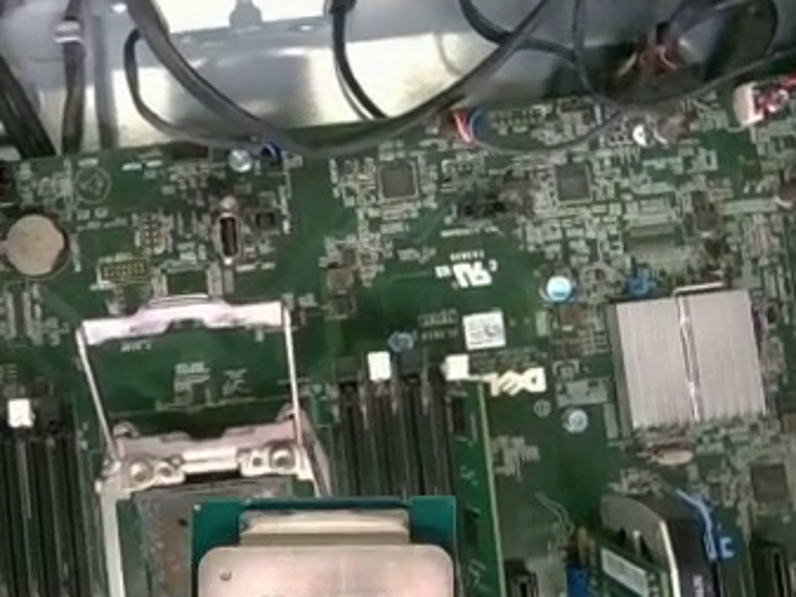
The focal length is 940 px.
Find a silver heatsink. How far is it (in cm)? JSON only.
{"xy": [690, 357], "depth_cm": 30.1}
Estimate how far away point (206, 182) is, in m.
0.316
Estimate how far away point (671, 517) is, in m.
0.244
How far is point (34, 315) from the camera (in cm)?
31.3
